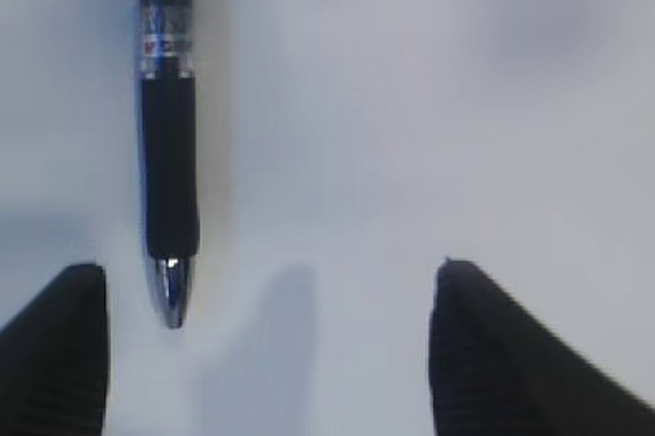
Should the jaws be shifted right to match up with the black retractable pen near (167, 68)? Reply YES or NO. NO.
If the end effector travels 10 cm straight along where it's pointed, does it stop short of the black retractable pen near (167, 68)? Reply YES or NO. NO.
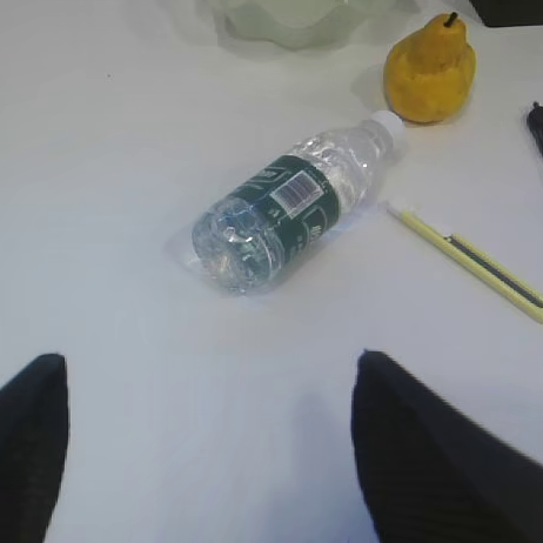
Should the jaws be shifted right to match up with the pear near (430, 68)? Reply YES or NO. YES.
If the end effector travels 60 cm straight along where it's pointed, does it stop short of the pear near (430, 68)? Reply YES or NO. NO.
